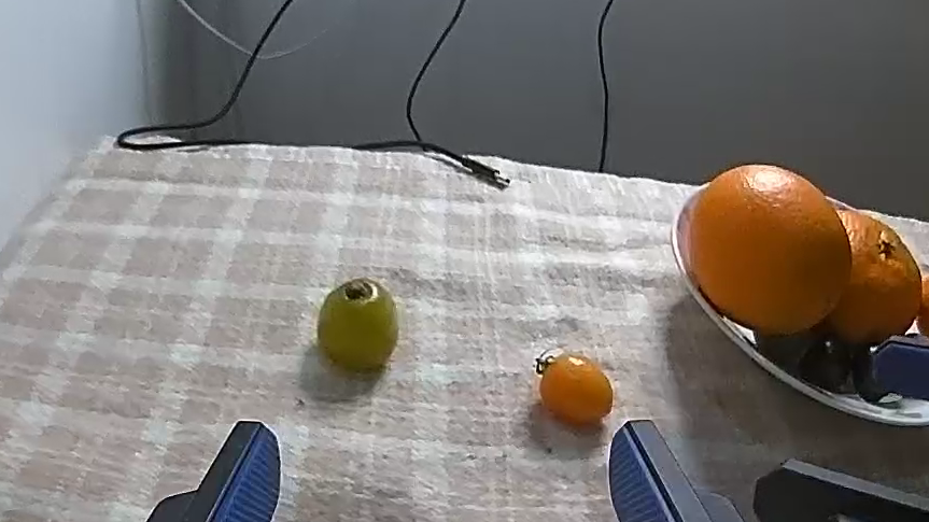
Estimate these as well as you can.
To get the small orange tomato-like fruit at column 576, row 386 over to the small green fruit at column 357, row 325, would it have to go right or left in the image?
left
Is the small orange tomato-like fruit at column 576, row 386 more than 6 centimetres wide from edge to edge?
no
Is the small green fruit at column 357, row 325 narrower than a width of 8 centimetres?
yes
